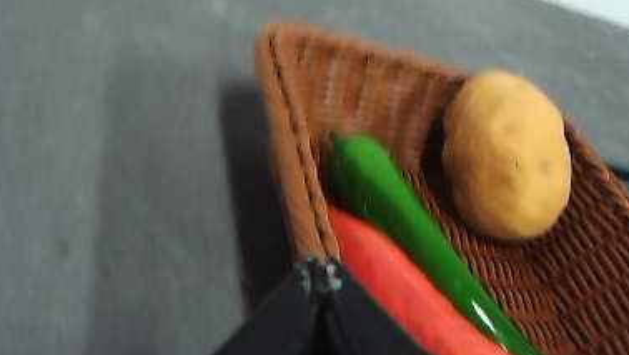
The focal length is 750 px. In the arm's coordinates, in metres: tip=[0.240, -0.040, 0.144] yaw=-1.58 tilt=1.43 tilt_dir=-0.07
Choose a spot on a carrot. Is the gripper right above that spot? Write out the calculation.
Carrot: pixel (441, 320)
Spot straight below the gripper: below the image
Error right in the image ≈ 0.083 m
Error up in the image ≈ 0.118 m
Image right, in the arm's axes = (cos(yaw), sin(yaw)) = (cos(-1.58), sin(-1.58)) = (-0.009, -1.000)
Image up, in the arm's axes = (-sin(yaw), cos(yaw)) = (1.000, -0.009)
Move = error right × image right + error up × image up = 0.083 × (-0.009, -1.000) + 0.118 × (1.000, -0.009) = (0.117, -0.084) m
Target = tip + move = (0.240, -0.040) + (0.117, -0.084) = (0.357, -0.124) m
Distance to move = √(0.117² + (-0.084)²) = 0.144 m
Lined up (within 0.02 m)? 0.144 ≥ 0.02, so no
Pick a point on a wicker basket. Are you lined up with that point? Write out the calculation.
Wicker basket: pixel (608, 299)
Spot straight below the gripper: below the image
Error right in the image ≈ 0.183 m
Error up in the image ≈ 0.181 m
Image right, in the arm's axes = (cos(yaw), sin(yaw)) = (cos(-1.58), sin(-1.58)) = (-0.009, -1.000)
Image up, in the arm's axes = (-sin(yaw), cos(yaw)) = (1.000, -0.009)
Move = error right × image right + error up × image up = 0.183 × (-0.009, -1.000) + 0.181 × (1.000, -0.009) = (0.179, -0.185) m
Target = tip + move = (0.240, -0.040) + (0.179, -0.185) = (0.419, -0.225) m
Distance to move = √(0.179² + (-0.185)²) = 0.257 m
Lined up (within 0.02 m)? 0.257 ≥ 0.02, so no
